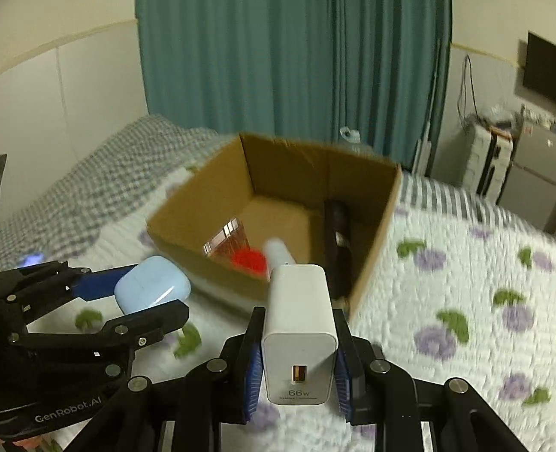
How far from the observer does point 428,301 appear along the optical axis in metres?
0.258

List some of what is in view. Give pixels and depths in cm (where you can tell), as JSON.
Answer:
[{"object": "pinkish clear block", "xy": [228, 240]}, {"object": "box", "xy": [380, 225]}, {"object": "bedspread", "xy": [491, 310], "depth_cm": 21.8}, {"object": "red-capped bottle", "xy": [251, 259], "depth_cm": 25.1}]

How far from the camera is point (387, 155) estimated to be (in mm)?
2040

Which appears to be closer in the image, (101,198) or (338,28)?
(101,198)

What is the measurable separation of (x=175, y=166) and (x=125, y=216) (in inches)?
6.67

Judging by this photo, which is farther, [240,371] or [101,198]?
[101,198]

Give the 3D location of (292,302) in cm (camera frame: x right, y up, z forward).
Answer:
(0.5, -2.9, 9.9)

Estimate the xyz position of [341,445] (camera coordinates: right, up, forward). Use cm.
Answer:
(5.0, -18.3, 16.0)

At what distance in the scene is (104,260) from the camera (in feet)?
1.108

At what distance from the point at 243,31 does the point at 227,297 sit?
1.444m

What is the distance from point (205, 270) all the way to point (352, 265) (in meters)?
0.163

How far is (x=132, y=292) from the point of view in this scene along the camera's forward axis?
0.142m

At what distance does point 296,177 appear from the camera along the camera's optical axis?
1.168 feet

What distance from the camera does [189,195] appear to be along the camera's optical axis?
0.298 meters

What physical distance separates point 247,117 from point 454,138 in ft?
4.832

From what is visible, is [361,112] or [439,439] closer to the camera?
[439,439]

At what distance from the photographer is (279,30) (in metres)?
1.314

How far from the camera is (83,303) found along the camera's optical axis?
0.918ft
